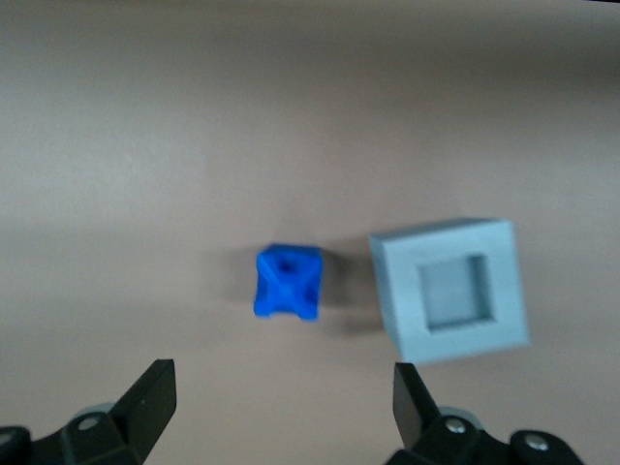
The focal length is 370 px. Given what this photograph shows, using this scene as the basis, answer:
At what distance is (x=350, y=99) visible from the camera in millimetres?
332

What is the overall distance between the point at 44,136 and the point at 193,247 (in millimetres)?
166

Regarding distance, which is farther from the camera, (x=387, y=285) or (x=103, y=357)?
(x=103, y=357)

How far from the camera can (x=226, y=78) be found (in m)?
0.330

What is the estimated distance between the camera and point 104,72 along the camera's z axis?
32.8cm

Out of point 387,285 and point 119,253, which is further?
point 119,253

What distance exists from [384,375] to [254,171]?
22.1cm

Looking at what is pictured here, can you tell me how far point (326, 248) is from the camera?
13.31 inches

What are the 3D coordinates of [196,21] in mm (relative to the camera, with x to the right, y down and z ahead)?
(-105, -187, 327)

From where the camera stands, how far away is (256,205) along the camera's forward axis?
1.101ft

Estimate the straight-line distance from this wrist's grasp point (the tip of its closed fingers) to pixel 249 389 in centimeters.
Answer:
21.5

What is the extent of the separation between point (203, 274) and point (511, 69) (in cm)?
33.3

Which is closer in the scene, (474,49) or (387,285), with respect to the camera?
(387,285)

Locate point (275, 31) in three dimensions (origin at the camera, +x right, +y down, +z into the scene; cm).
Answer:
(-3.4, -17.9, 32.9)

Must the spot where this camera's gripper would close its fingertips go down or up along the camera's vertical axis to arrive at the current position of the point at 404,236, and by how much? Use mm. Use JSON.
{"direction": "up", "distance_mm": 51}

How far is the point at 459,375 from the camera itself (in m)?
0.345

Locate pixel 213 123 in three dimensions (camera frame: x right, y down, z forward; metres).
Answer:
(-0.090, -0.098, 0.332)

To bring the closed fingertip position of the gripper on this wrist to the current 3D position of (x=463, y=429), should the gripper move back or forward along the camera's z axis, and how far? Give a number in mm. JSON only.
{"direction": "back", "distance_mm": 61}

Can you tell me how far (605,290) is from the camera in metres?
0.343

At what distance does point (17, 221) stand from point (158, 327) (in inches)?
6.23

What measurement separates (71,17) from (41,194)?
0.518 feet

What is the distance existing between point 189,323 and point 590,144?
0.400 metres

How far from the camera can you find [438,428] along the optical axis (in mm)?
97

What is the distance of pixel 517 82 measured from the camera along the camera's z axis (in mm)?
333

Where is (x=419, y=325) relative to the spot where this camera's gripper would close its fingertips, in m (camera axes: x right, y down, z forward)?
(0.085, 0.013, 0.110)
